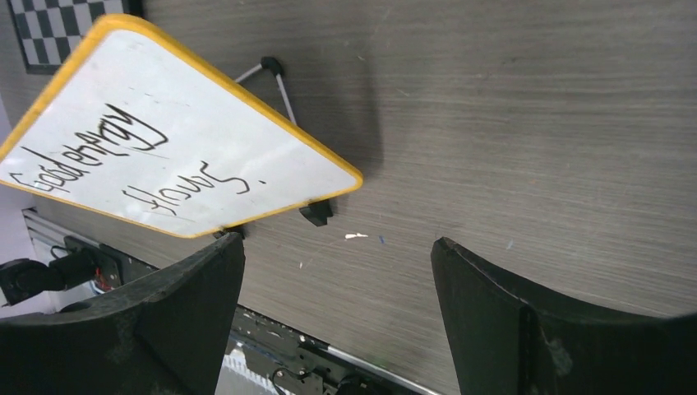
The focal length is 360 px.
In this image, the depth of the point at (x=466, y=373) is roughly 112 millimeters.
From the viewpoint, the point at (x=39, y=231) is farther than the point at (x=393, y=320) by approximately 449 millimeters.
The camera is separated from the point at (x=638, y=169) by 228 millimeters.
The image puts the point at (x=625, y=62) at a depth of 216 millimeters.
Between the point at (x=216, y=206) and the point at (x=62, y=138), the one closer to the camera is the point at (x=62, y=138).
